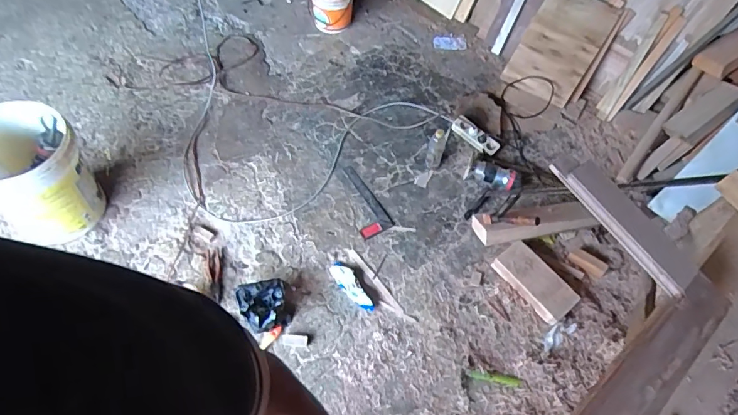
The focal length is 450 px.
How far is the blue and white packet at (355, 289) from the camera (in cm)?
145.6
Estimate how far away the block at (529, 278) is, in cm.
146.5
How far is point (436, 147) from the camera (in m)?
1.620
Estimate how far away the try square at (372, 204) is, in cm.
163.4
